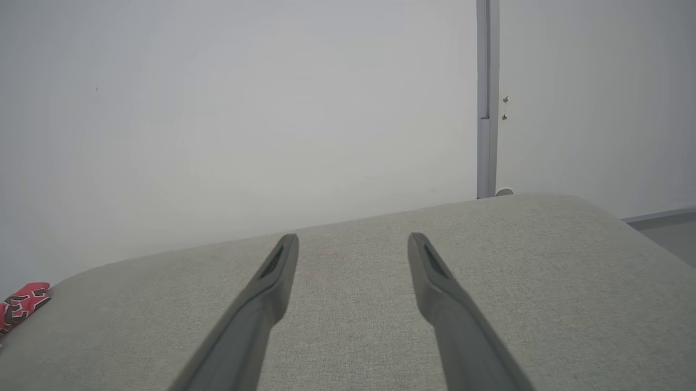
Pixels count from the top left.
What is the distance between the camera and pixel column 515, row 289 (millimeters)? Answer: 289 millimeters
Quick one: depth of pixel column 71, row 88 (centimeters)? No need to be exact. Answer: 55 centimeters
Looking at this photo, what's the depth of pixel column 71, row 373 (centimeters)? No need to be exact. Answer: 31 centimeters
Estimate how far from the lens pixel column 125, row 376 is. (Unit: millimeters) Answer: 290 millimeters
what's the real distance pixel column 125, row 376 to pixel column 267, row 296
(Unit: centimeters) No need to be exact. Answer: 35 centimeters
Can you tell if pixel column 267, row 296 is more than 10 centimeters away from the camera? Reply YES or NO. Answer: NO
